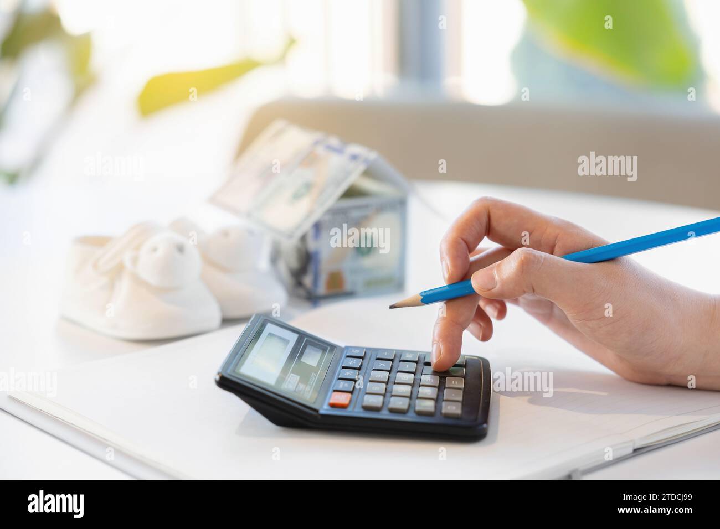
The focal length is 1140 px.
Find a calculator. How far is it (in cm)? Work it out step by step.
Location: (353, 385)
Edge pixels: (224, 364), (487, 407)
Size in the image = √((487 − 224)² + (407 − 364)²) = 266 px
Physical size ≈ 13.2 cm
Distance = focal length × physical size ÷ size in the image = 1140 × 13.2 ÷ 266 = 56.6 cm
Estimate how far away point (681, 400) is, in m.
0.589
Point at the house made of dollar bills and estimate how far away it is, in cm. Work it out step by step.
Location: (323, 210)
Edge pixels: (249, 146), (403, 280)
Size in the image = √((403 − 249)² + (280 − 146)²) = 204 px
Physical size ≈ 13.3 cm
Distance = focal length × physical size ÷ size in the image = 1140 × 13.3 ÷ 204 = 74.3 cm
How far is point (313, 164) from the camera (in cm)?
76.1
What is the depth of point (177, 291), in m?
0.680
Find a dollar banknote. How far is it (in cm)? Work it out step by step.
Location: (290, 179)
Edge pixels: (220, 206), (366, 148)
Size in the image = √((366 − 220)² + (206 − 148)²) = 157 px
Physical size ≈ 10.4 cm
Distance = focal length × physical size ÷ size in the image = 1140 × 10.4 ÷ 157 = 75.5 cm
